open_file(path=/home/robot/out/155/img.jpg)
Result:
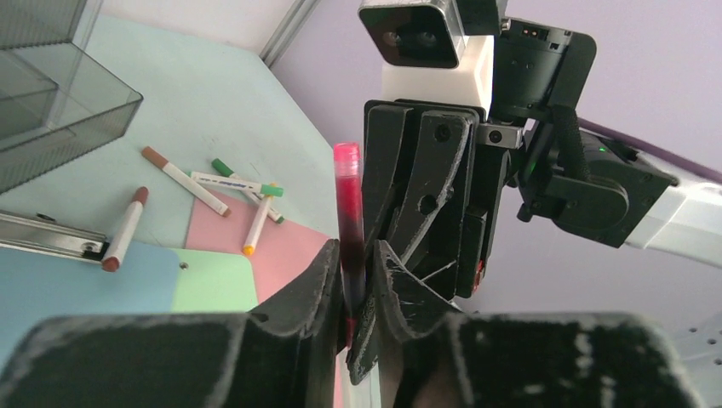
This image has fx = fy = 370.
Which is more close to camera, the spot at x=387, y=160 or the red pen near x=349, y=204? The red pen near x=349, y=204.
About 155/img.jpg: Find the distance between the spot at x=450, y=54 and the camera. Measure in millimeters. 165 mm.
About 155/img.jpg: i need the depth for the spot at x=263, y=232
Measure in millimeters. 473 mm.
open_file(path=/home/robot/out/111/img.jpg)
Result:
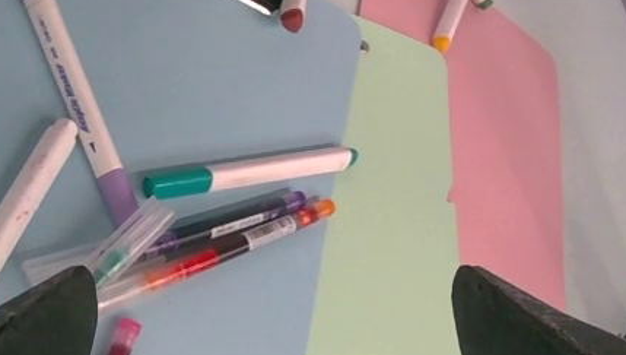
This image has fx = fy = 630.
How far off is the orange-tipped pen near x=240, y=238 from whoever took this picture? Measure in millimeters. 295 mm.
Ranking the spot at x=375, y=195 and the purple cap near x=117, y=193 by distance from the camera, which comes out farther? The spot at x=375, y=195.
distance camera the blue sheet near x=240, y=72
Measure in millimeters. 332 mm.
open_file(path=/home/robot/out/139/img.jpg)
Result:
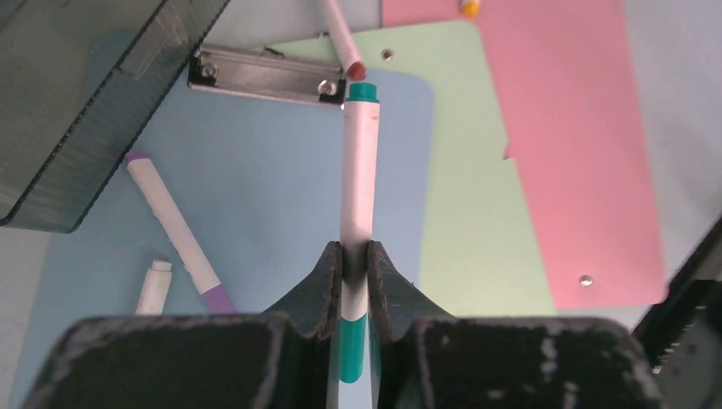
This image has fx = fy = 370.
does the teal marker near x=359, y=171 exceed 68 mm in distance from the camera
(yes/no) Yes.
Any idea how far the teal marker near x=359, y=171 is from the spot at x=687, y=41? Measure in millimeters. 382 mm.
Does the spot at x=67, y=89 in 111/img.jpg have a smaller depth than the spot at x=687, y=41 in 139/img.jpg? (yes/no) Yes.
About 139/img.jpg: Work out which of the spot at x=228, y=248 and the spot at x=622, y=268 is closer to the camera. The spot at x=228, y=248.
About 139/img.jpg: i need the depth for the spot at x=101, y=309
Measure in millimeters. 204 mm.
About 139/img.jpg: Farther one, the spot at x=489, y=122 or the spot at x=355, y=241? The spot at x=489, y=122.
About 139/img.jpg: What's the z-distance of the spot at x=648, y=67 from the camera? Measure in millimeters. 317 mm.
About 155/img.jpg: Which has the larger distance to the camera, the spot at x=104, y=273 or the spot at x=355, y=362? The spot at x=104, y=273.
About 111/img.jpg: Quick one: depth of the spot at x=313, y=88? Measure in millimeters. 359 mm.
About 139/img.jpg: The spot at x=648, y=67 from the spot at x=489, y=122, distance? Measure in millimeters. 180 mm.
